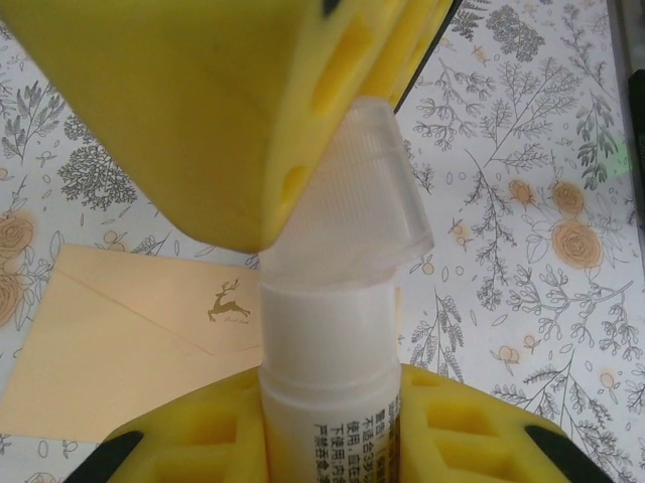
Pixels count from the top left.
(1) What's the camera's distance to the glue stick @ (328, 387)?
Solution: 2.3 in
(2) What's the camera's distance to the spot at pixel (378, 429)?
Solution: 2.5 in
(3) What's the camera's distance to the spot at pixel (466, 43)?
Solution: 14.4 in
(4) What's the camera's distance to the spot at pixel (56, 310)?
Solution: 9.2 in
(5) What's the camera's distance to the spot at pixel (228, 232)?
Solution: 2.1 in
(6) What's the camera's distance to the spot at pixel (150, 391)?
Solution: 8.7 in
